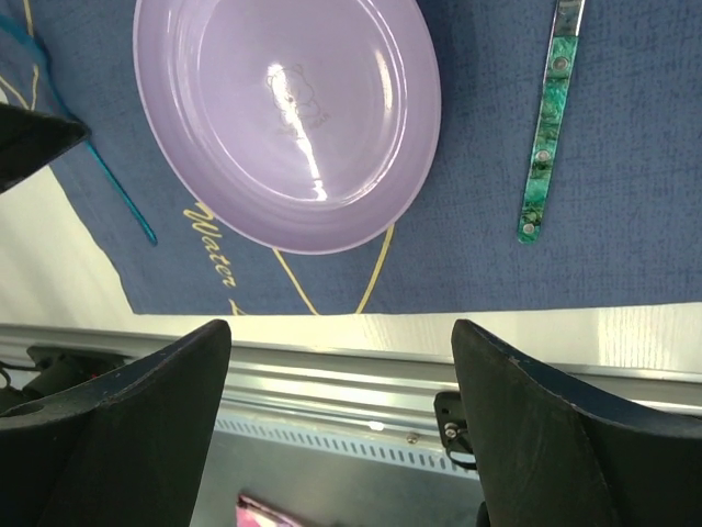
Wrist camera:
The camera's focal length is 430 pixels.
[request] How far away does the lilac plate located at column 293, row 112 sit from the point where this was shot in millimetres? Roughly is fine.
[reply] 274 millimeters
